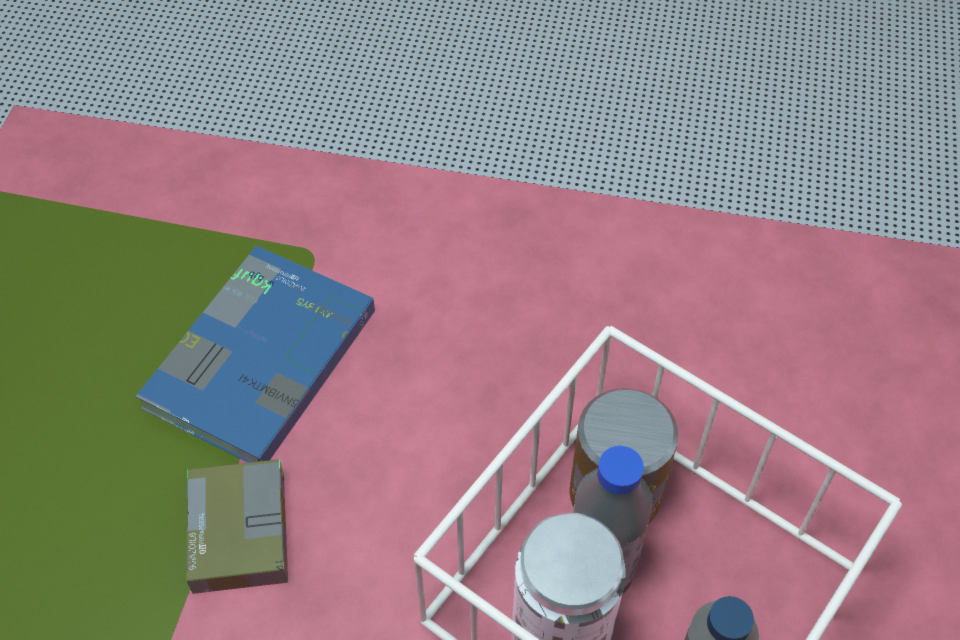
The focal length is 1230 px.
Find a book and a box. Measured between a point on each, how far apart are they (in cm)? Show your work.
Book: at (257, 356), depth: about 104.6 cm
Box: at (236, 526), depth: about 95.1 cm
Gap in the image plane: about 12.9 cm
Depth gap = 104.6 - 95.1 = 9.5 cm
Straight-line distance = sqrt(gap in the image plane^2 + depth gap^2) = sqrt(12.9^2 + 9.5^2) = 16.0 cm
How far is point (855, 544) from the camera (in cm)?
97.2
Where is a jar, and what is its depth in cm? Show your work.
Location: (569, 579)
Edge pixels: (515, 573), (624, 580)
Size in the image = sqrt((624 - 515)^2 + (580 - 573)^2) = 109 px
Real size: about 7.2 cm
Depth = focal length * real size / size in the image = 1230 * 7.2 / 109 = 81.2 cm
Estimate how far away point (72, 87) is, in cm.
238.6
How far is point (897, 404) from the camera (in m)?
1.044
